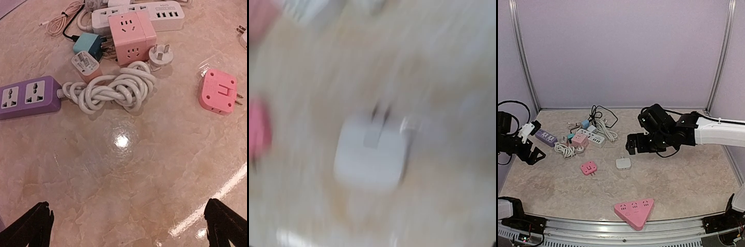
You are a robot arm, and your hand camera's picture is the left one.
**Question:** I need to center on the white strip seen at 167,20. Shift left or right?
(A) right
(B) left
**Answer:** A

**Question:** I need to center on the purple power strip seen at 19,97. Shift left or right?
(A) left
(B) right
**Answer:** A

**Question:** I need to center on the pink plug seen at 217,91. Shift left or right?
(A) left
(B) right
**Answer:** B

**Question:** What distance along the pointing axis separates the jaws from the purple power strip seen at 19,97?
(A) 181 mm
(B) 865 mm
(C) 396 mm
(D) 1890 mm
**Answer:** A

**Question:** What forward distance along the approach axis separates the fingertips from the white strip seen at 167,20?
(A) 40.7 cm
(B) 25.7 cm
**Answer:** B

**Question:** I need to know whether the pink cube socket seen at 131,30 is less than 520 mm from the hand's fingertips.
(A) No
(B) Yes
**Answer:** B

